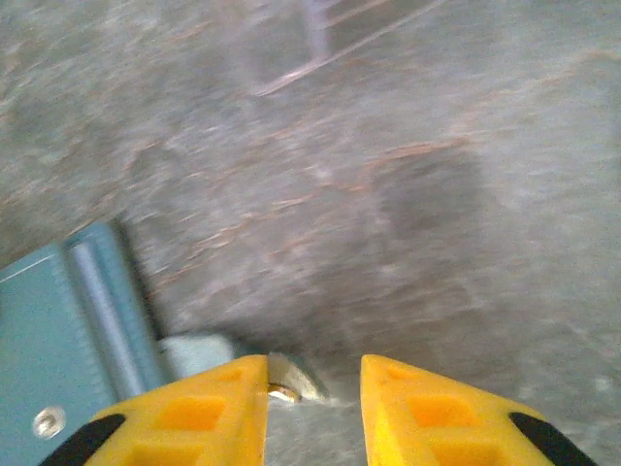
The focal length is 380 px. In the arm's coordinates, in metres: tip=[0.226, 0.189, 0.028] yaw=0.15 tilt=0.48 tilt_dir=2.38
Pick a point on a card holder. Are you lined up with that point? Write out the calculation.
Card holder: pixel (49, 331)
Where the gripper would land: (332, 349)
Error right in the picture ~ -0.091 m
Error up in the picture ~ 0.000 m
Picture right, in the arm's axes = (cos(yaw), sin(yaw)) = (cos(0.15), sin(0.15)) = (0.989, 0.149)
Picture up, in the arm's axes = (-sin(yaw), cos(yaw)) = (-0.149, 0.989)
Move = error right * picture right + error up * picture up = -0.091 * (0.989, 0.149) + 0.000 * (-0.149, 0.989) = (-0.090, -0.014) m
Target = tip + move = (0.226, 0.189) + (-0.090, -0.014) = (0.136, 0.175) m
Length of the move = sqrt((-0.090)**2 + (-0.014)**2) = 0.091 m
Lined up (within 0.02 m)? 0.091 >= 0.02, so no
